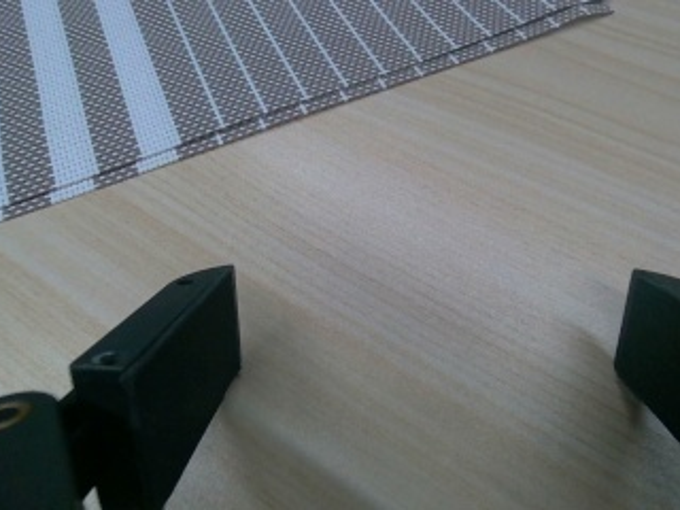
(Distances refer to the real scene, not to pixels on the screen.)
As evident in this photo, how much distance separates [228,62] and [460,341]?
4.47 inches

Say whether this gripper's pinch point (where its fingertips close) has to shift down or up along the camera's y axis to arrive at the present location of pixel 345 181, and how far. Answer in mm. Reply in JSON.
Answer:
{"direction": "up", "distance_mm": 26}

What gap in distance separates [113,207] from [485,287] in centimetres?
9.8

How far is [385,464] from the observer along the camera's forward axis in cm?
9.2

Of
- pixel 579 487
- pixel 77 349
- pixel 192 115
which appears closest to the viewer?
pixel 579 487

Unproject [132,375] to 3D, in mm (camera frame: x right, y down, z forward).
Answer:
(-24, 14, 56)

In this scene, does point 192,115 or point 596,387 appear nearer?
point 596,387

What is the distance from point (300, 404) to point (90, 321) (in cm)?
5.3

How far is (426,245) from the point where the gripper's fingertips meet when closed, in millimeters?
10

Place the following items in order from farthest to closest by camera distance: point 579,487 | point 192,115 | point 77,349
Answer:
point 192,115 > point 77,349 > point 579,487

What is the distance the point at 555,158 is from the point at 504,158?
0.047 ft

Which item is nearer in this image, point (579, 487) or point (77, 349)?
point (579, 487)

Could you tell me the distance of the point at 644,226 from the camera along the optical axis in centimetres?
11.3

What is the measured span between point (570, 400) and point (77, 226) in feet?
0.415

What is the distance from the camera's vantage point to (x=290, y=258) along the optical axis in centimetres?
11.6

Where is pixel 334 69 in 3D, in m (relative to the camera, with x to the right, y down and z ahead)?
(-0.001, -0.059, 0.147)

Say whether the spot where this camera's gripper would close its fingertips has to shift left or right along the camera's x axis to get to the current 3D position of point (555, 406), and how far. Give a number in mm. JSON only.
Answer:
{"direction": "right", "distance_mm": 27}

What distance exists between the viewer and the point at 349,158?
5.10 inches

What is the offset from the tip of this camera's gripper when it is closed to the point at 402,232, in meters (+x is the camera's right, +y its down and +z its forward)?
(-0.003, -0.012, 0.006)

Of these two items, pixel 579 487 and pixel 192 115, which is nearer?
pixel 579 487

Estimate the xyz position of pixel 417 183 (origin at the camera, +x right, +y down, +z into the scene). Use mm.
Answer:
(21, -19, 124)

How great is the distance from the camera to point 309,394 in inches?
3.94

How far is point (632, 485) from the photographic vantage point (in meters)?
0.086

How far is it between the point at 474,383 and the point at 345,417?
29 mm

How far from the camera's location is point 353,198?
12.3 cm

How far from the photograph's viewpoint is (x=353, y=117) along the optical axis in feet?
0.448

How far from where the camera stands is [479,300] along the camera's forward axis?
0.107 metres
